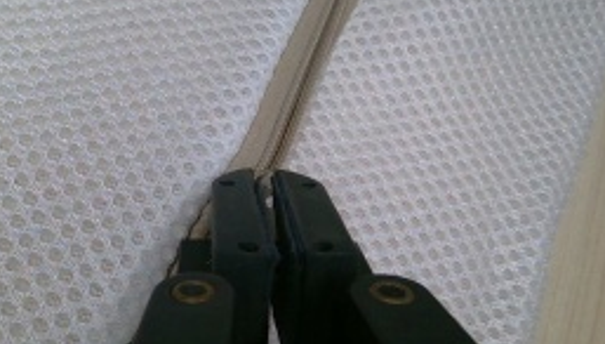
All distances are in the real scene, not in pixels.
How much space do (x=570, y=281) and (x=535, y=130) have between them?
4.2 centimetres

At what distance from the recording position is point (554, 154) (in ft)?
0.506

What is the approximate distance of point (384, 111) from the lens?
0.141 metres

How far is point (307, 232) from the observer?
83 millimetres

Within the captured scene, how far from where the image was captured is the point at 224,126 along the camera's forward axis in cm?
11.4

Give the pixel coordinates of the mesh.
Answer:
(22, 168)

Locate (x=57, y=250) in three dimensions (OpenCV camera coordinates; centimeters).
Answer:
(-5.3, 1.7, 10.4)

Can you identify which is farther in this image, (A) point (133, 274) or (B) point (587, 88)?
(B) point (587, 88)

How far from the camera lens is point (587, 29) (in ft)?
0.570

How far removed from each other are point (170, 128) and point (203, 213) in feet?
0.067

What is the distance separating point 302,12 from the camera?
144 mm

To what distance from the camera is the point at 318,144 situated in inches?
4.96

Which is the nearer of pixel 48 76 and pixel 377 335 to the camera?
pixel 377 335

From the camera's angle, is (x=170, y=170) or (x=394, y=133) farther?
(x=394, y=133)

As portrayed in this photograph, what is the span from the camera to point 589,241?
0.147m

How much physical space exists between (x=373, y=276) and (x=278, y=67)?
7.5 centimetres

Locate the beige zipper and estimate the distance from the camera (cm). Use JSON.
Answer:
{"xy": [330, 27], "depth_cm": 14.5}

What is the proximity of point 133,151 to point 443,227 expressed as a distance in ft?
0.262

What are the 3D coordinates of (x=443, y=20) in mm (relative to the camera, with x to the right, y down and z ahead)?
(39, -43, 156)
